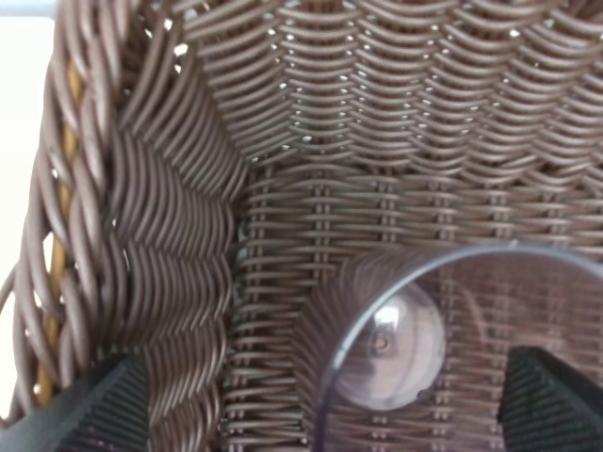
Who's farther from the camera here, the spot at 72,271 or the spot at 362,233?

spot at 362,233

What's the camera depth reading for the spot at 472,415? Use cm. A rough figure will do. Just the number.

20

What's the depth to the spot at 411,366? Use cm. A rough figure will do. Just the number.

20

The spot at 565,373: less than 16 centimetres from camera? True or false?

True

Distance between the spot at 565,373 and the spot at 411,366 please
Use cm. A rough figure will do. Just the number.

10

Tell me if the spot at 99,141 is beyond 5 centimetres from the camera. True or false?

True

Depth of the spot at 40,320 from the viewer? Use cm. A rough figure will do. Just the number.

11

Let me check the distance from the spot at 472,415 to the spot at 40,320. Use cm. A rough figure will do. Just the number.

15

